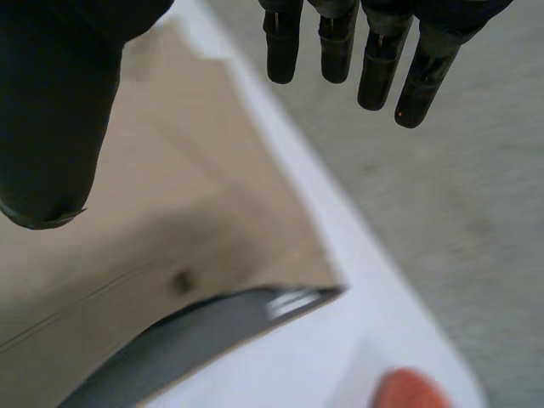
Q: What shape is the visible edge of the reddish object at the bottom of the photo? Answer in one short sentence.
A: Its visible edge is rounded.
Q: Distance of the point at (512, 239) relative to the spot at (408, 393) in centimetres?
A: ~32.9 cm
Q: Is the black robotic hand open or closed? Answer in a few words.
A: Open, with fingers extended
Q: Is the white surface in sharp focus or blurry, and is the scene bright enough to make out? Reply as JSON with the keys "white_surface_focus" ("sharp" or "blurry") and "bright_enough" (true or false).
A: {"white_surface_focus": "blurry", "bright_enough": true}
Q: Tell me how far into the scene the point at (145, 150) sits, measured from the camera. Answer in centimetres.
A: I'd say 34.6 cm.
